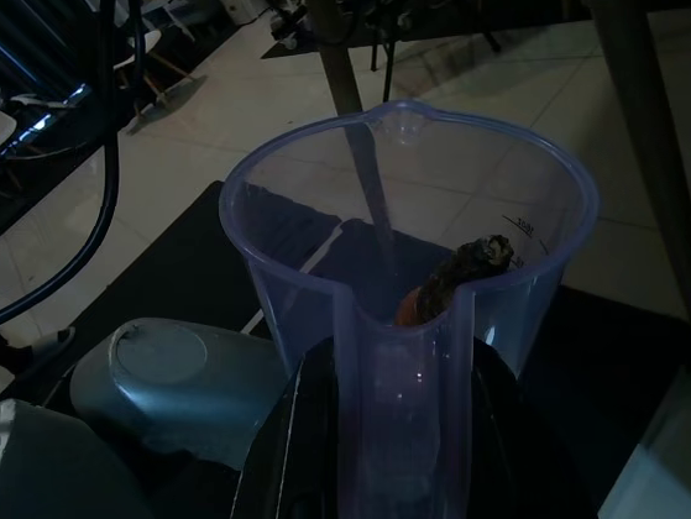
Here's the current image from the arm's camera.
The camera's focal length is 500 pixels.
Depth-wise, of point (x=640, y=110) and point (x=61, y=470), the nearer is point (x=61, y=470).
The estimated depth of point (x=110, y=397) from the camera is 281 millimeters.
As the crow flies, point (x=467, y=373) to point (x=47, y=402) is 285 millimeters.
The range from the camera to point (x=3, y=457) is 204 millimeters.
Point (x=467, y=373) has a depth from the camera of 82 millimeters.
